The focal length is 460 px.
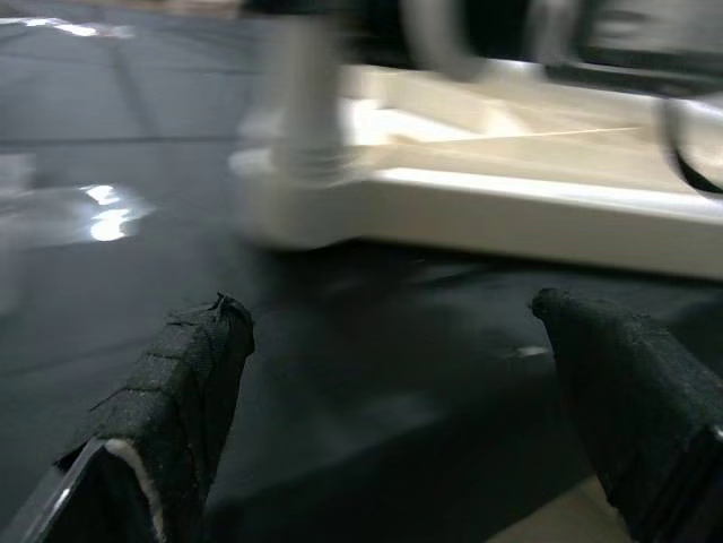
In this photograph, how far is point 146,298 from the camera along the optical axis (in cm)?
19.4

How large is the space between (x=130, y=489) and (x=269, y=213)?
179mm

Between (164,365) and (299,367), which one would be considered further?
(299,367)

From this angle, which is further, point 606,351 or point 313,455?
point 313,455

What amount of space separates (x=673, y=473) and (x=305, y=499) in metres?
0.109

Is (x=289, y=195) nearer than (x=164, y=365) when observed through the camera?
No

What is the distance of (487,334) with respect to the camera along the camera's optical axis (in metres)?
0.208

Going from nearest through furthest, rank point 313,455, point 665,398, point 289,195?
point 665,398 < point 313,455 < point 289,195

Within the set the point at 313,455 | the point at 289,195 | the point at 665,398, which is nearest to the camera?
the point at 665,398

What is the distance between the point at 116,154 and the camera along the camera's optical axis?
30.6 cm

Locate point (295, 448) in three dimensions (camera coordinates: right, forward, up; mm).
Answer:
(-21, 149, -59)

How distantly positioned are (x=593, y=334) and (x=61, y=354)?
0.556 feet

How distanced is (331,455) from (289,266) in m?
0.101

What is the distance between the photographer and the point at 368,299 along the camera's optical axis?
0.215m

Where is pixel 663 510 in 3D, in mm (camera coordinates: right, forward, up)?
(43, 65, -35)

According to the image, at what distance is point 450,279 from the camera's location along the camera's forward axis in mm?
238

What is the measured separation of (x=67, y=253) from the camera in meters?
0.209

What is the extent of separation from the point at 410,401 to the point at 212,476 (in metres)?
0.104

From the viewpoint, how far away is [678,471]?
0.206 feet

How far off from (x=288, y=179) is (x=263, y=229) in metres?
0.033

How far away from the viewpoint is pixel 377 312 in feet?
0.684

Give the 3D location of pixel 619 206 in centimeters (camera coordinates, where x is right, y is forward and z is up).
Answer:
(13.3, 23.5, 3.1)

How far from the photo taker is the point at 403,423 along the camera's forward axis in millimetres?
166
